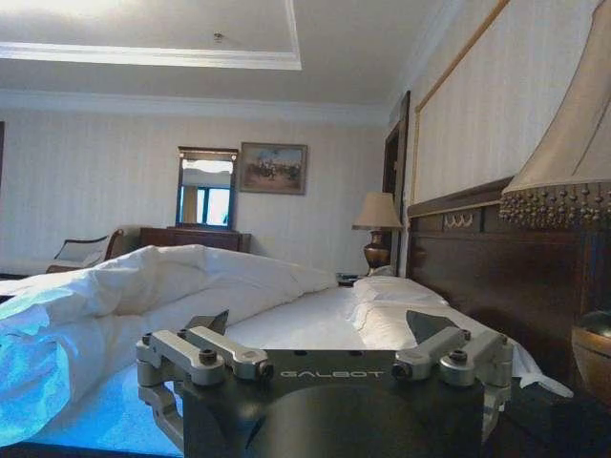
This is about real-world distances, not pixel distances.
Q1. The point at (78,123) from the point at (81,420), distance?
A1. 461 cm.

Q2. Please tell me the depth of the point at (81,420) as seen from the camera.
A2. 87 cm.

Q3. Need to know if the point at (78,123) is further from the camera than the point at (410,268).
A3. Yes.

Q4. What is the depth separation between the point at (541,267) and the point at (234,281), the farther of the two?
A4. 47 cm.

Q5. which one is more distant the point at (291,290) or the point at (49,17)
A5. The point at (49,17).

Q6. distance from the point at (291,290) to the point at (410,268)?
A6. 105 cm.

